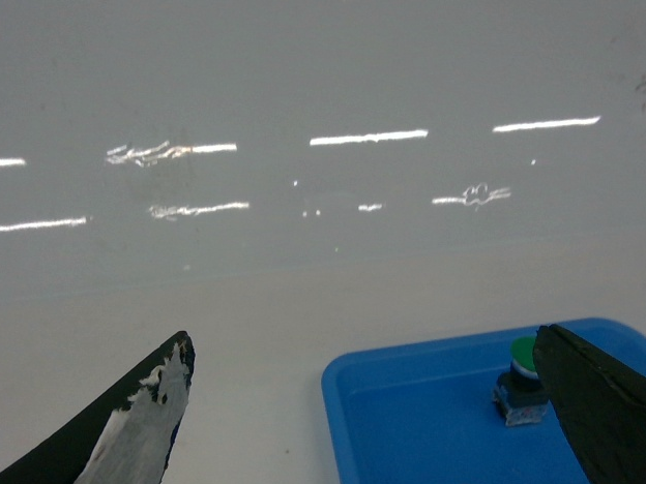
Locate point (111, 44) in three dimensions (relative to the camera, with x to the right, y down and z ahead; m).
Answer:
(-0.253, -0.236, 0.510)

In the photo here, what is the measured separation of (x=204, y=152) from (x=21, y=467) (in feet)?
1.72

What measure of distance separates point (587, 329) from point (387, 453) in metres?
0.24

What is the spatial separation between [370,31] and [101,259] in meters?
0.46

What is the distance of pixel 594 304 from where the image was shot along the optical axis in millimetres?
497

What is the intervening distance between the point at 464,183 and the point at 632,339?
0.972 feet

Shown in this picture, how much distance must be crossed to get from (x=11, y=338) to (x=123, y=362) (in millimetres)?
151

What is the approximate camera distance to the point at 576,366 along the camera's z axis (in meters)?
0.08

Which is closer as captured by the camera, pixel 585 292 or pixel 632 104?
pixel 585 292

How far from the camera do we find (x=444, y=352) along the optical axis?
1.294 feet

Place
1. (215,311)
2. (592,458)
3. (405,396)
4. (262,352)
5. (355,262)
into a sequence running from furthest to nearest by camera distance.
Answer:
(355,262) → (215,311) → (262,352) → (405,396) → (592,458)

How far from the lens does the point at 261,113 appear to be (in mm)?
550

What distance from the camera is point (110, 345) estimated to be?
462 millimetres

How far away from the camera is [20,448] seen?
357 millimetres

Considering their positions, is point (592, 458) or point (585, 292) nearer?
point (592, 458)

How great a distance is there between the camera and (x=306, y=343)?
452mm

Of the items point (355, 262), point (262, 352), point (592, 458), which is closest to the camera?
point (592, 458)

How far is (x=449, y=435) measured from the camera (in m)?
0.34

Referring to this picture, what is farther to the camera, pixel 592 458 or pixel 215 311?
pixel 215 311

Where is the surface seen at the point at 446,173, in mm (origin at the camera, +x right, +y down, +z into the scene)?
(179, -99, 607)

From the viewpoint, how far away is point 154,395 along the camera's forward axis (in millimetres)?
79

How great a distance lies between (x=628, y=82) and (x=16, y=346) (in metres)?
0.91

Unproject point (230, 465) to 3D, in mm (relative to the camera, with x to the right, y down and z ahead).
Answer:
(-74, 180, 333)
